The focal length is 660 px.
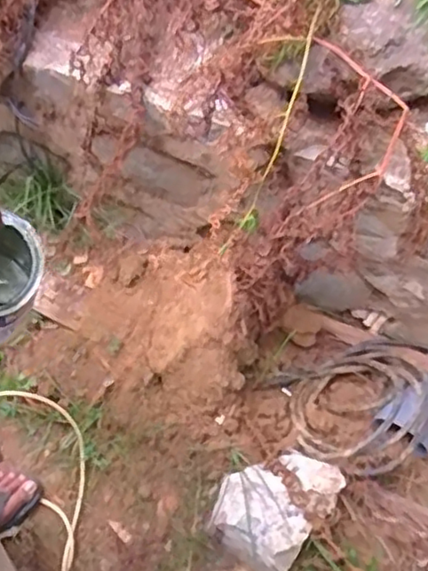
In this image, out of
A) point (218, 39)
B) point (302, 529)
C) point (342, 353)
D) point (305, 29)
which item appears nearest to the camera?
point (305, 29)

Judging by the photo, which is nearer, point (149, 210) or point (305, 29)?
point (305, 29)

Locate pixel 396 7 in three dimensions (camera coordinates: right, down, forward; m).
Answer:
(0.308, -0.469, 1.128)

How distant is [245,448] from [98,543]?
12.91 inches

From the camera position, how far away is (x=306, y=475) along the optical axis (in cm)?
119.0

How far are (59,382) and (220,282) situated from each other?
397 millimetres

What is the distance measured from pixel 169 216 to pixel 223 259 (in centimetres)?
23.5

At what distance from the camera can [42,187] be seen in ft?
4.855

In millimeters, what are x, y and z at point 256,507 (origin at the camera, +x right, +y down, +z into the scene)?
(74, 390, 1165)

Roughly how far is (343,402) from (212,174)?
0.542 meters

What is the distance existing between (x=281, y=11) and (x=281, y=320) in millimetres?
619

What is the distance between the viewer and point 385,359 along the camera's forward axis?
1.369 meters

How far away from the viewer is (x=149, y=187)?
136.7cm

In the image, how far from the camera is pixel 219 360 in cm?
126.7

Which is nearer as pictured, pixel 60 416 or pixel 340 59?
pixel 340 59

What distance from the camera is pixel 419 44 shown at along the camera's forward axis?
3.635ft

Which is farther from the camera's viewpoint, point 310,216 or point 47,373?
point 47,373

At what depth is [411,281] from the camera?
128.0 cm

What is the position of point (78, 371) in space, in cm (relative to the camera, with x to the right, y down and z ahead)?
(-28.2, 18.0, 137.9)

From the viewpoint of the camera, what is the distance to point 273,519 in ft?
3.726

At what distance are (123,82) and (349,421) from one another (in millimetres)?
794

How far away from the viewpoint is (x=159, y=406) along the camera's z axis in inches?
51.44

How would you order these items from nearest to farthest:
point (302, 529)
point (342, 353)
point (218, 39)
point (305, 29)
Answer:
point (305, 29), point (302, 529), point (218, 39), point (342, 353)
